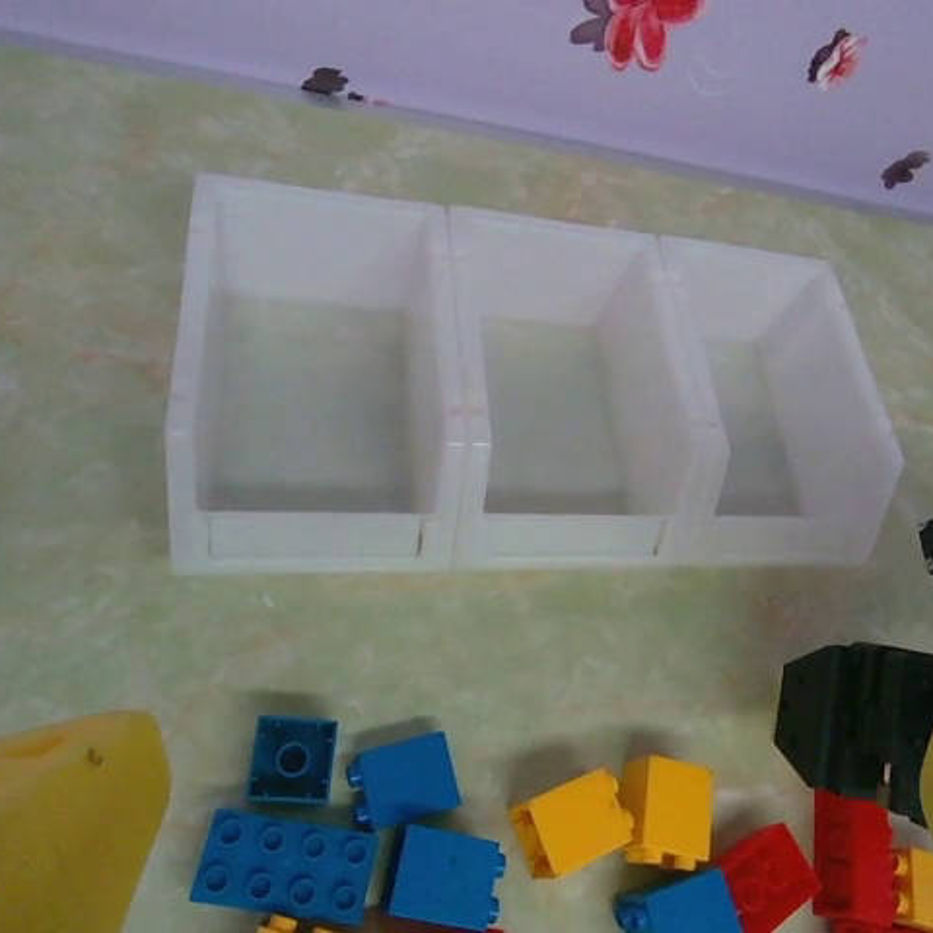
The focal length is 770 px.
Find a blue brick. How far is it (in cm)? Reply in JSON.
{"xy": [273, 865], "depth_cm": 29.0}
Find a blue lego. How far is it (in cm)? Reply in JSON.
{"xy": [442, 883], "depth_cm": 29.4}
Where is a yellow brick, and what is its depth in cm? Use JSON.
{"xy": [570, 825], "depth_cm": 31.9}
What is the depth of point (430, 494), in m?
0.356
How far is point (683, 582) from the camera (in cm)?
42.7
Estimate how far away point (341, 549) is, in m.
0.339
